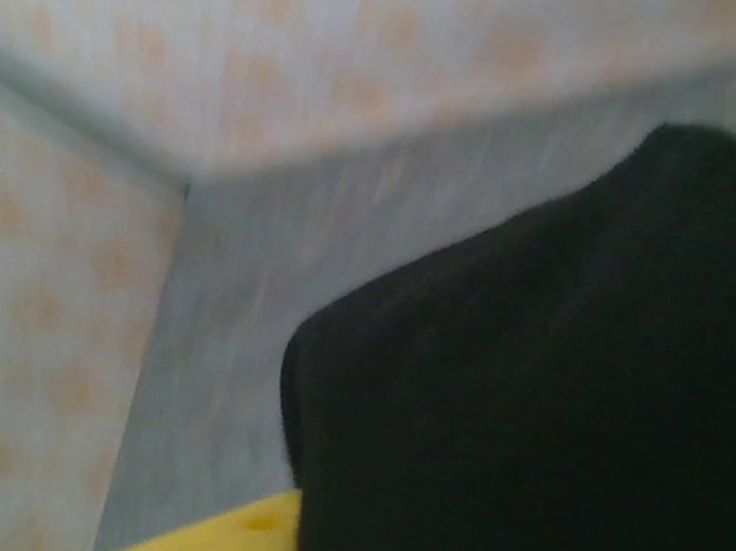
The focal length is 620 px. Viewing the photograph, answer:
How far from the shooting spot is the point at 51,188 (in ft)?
2.049

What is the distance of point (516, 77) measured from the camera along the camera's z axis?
19.03 inches

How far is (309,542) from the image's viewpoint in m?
0.073

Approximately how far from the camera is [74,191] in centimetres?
64.5

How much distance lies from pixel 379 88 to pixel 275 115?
11.7 centimetres

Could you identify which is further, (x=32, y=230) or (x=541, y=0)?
(x=32, y=230)

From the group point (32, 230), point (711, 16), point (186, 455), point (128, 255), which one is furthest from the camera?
point (128, 255)

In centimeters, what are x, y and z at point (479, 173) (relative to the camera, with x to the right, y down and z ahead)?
(8.8, -8.0, 48.4)

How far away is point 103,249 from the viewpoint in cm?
66.7

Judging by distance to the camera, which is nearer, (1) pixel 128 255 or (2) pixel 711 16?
(2) pixel 711 16

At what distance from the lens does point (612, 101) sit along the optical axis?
1.449ft

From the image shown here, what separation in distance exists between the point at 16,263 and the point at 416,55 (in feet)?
1.370

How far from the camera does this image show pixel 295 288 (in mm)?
550

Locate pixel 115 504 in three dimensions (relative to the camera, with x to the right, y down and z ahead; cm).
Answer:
(-23.4, 21.3, 57.6)

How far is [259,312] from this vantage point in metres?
0.564

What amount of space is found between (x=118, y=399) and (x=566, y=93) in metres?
0.534

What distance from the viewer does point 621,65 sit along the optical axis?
1.454 ft

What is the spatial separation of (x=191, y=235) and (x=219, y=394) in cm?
19.5

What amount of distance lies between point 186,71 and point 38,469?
0.397 meters

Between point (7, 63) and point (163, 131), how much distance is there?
0.480 ft

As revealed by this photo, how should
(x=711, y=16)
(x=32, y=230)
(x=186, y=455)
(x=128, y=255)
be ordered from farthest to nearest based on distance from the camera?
(x=128, y=255) > (x=32, y=230) > (x=186, y=455) > (x=711, y=16)

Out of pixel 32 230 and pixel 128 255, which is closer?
pixel 32 230

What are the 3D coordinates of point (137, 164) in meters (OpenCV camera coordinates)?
(-0.252, -0.122, 0.686)
